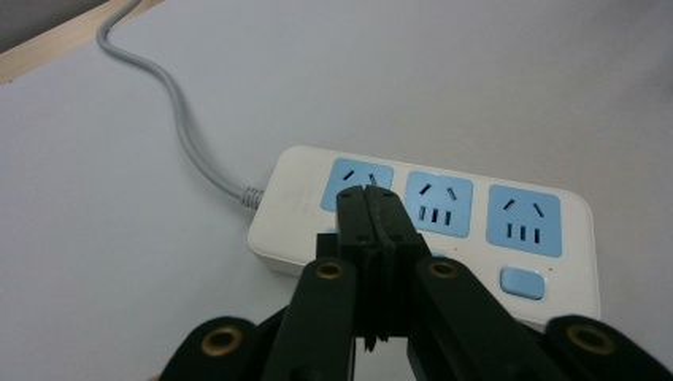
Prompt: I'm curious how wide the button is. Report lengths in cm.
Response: roughly 1.2 cm

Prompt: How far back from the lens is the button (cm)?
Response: roughly 15.4 cm

